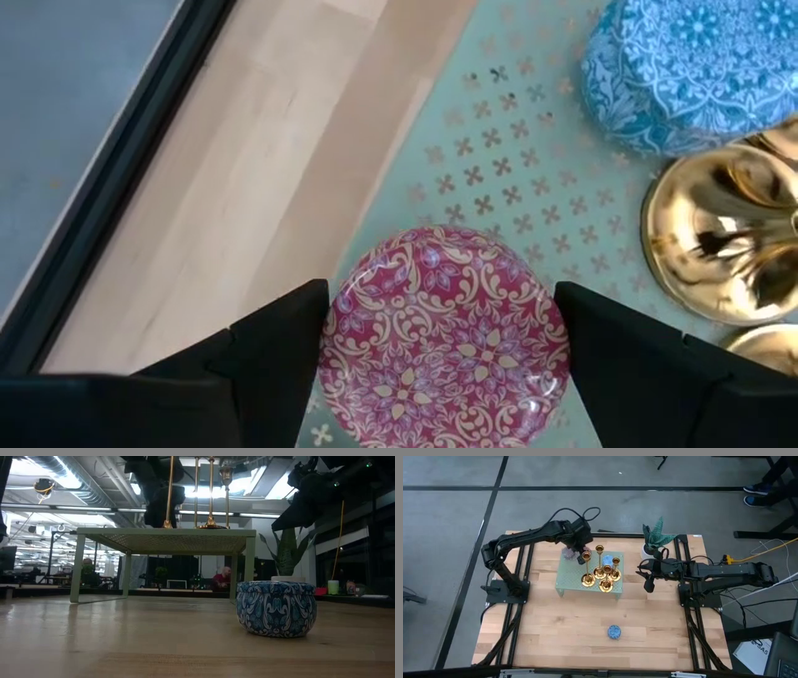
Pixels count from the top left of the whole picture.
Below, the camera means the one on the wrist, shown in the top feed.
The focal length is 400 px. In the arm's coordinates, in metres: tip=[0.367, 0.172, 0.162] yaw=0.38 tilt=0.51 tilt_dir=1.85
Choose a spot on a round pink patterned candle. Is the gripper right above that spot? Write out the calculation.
Round pink patterned candle: at (444, 330)
Spot straight below the gripper: (440, 298)
Offset right in the picture: about -0.001 m
Offset up in the picture: about -0.008 m
Picture right, in the arm's axes = (cos(yaw), sin(yaw)) = (cos(0.38), sin(0.38)) = (0.929, 0.371)
Picture up, in the arm's axes = (-sin(yaw), cos(yaw)) = (-0.371, 0.929)
Move = offset right * picture right + offset up * picture up = -0.001 * (0.929, 0.371) + (-0.008) * (-0.371, 0.929) = (0.002, -0.008) m
Goal = tip + move = (0.367, 0.172) + (0.002, -0.008) = (0.369, 0.164) m
Length of the move = sqrt(0.002^2 + (-0.008)^2) = 0.008 m
Lined up (within 0.02 m)? 0.008 < 0.02, so yes
